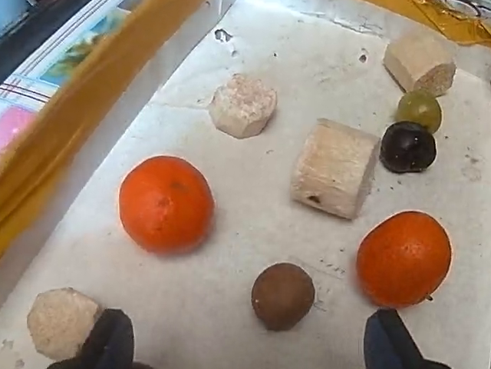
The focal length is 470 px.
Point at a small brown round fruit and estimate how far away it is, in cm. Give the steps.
Location: (281, 295)
Endpoints: (259, 318), (305, 272)
Apparent size = √((305 − 259)² + (318 − 272)²) = 65 px
True size ≈ 2.2 cm
Distance from the camera = focal length × true size / apparent size = 470 × 2.2 / 65 = 15.9 cm
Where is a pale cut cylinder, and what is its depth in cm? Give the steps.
Location: (332, 174)
Endpoints: (320, 209), (349, 127)
Apparent size = √((349 − 320)² + (209 − 127)²) = 87 px
True size ≈ 3.4 cm
Distance from the camera = focal length × true size / apparent size = 470 × 3.4 / 87 = 18.4 cm
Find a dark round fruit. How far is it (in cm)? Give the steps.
Location: (409, 149)
Endpoints: (408, 121), (408, 171)
Apparent size = 171 − 121 = 50 px
True size ≈ 2.3 cm
Distance from the camera = focal length × true size / apparent size = 470 × 2.3 / 50 = 21.6 cm
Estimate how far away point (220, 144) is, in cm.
21.3
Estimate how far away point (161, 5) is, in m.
0.206
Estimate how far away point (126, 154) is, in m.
0.202
